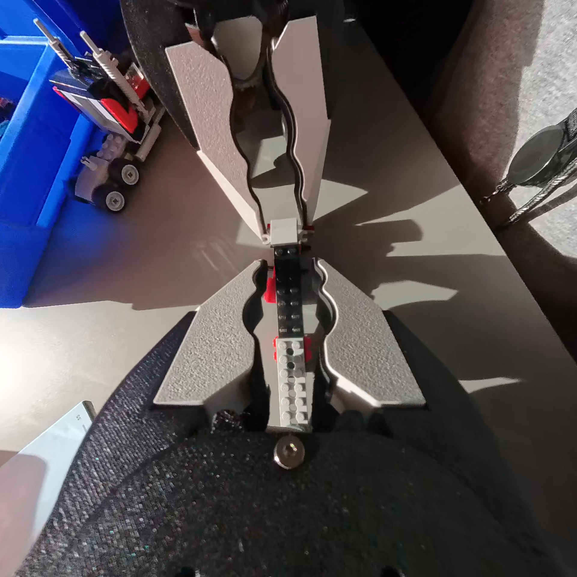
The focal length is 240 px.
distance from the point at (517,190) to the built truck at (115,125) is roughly 11.1 inches
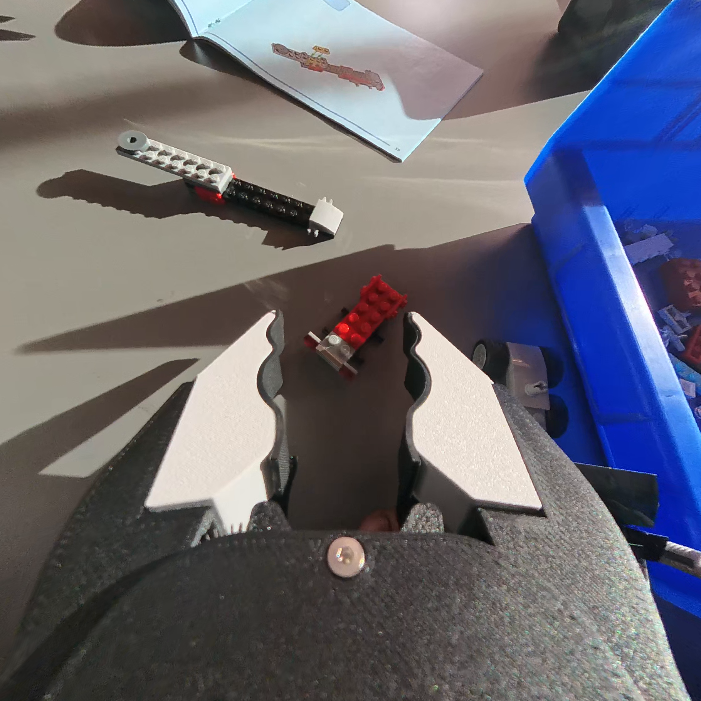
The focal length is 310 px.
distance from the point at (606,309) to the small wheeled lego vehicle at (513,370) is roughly 1.7 inches
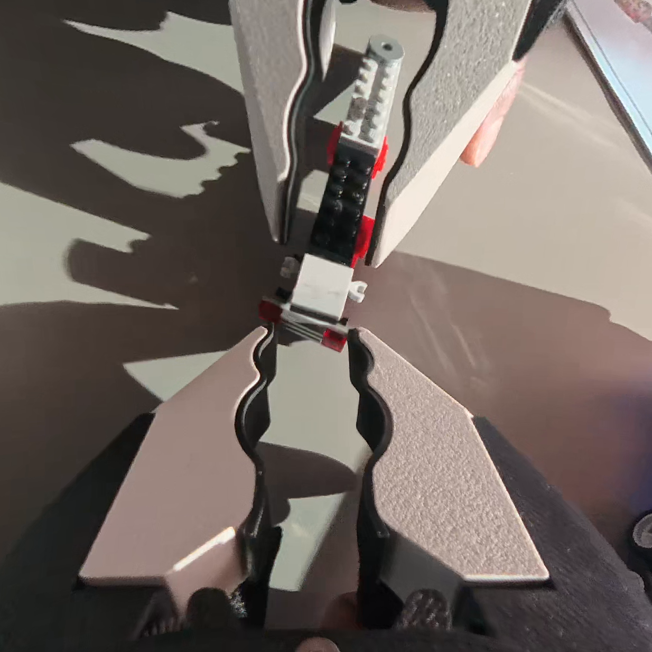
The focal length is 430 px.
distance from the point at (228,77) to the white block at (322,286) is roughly 4.4 inches
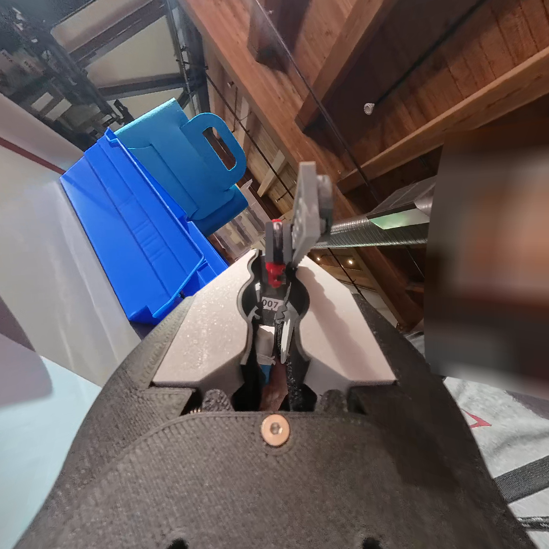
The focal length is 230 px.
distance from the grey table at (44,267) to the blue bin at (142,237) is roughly 3.5 inches
